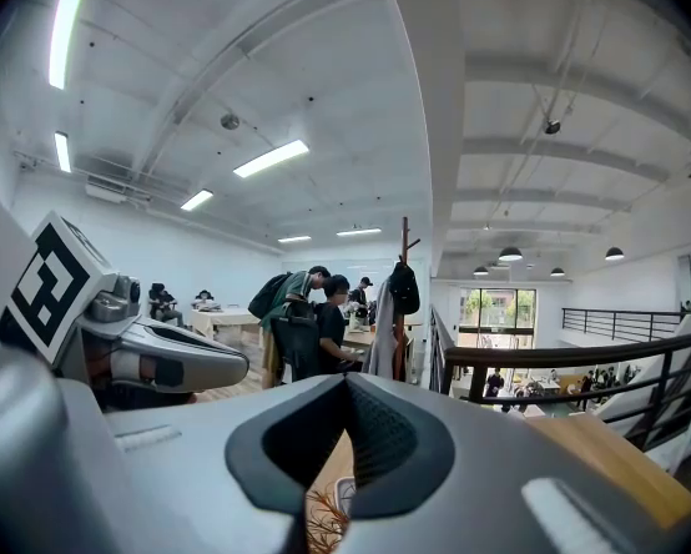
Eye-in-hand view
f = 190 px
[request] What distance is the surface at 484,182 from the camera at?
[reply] 3.152 metres
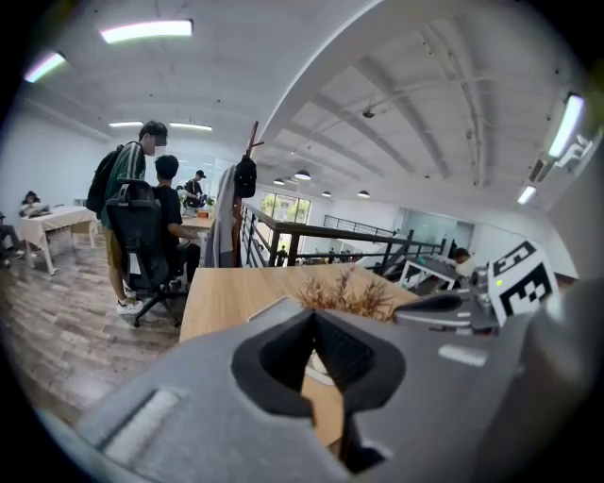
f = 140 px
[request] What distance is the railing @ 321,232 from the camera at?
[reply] 1.140 metres
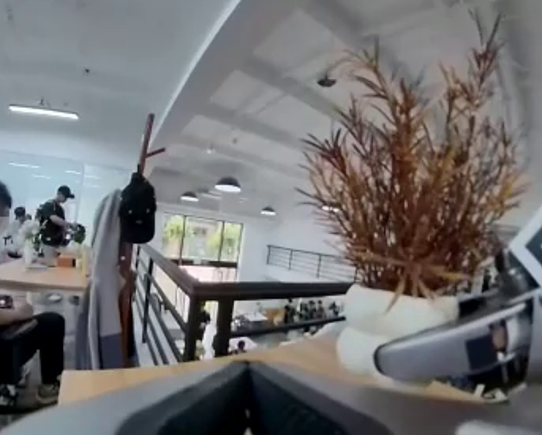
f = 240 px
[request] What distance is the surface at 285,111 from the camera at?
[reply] 4.423 metres
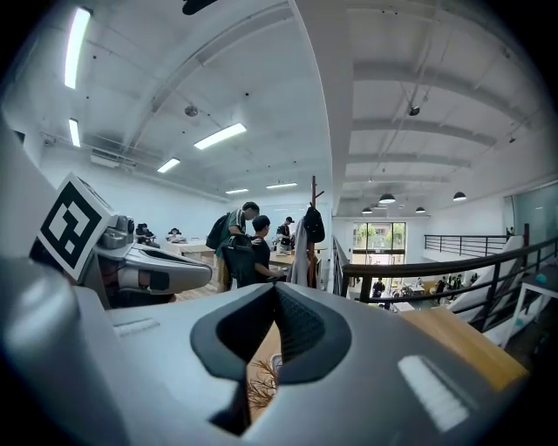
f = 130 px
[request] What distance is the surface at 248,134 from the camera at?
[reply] 3.014 metres
